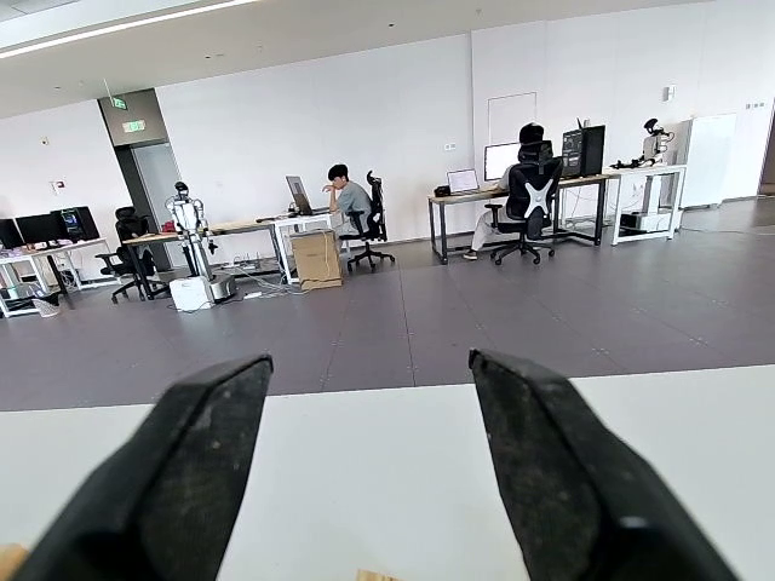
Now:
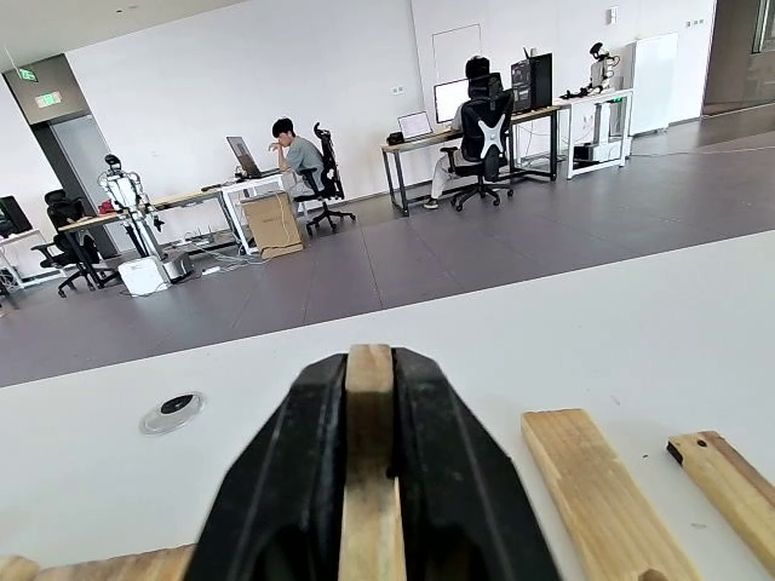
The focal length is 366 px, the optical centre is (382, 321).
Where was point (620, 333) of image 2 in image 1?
hidden
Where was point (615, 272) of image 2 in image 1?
[647, 383]
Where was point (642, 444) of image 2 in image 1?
out of view
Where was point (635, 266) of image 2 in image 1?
[667, 379]
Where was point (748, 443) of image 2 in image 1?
out of view
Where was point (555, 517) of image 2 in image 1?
out of view
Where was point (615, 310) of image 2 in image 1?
[643, 427]
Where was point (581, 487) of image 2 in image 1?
out of view
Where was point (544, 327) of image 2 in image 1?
hidden
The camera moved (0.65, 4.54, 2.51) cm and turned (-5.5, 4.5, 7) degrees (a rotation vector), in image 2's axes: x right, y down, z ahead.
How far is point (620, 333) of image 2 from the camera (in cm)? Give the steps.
Same point in image 1: hidden, so can't triangulate
Estimated depth ~ 31.0 cm
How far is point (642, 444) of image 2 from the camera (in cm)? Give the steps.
Same point in image 1: out of view, so can't triangulate
Estimated depth ~ 21.7 cm
